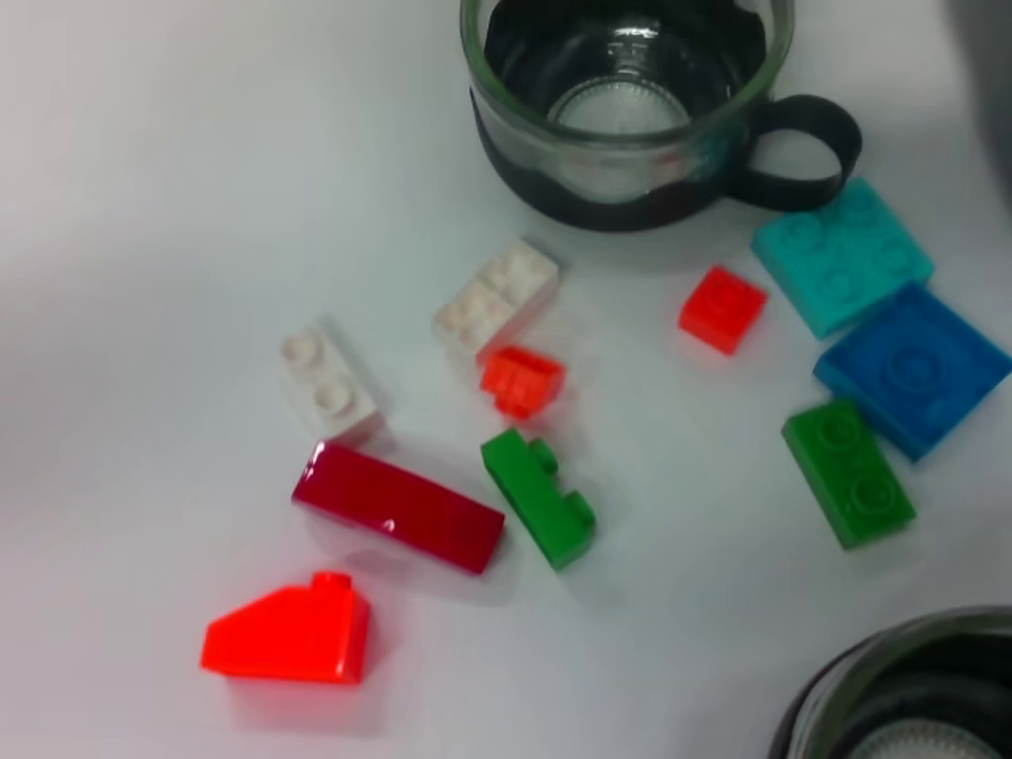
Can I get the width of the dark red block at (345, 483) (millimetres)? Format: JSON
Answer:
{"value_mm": 14}
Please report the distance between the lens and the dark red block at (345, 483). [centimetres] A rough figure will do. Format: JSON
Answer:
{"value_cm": 21}
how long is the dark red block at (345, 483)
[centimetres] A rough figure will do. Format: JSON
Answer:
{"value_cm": 5}
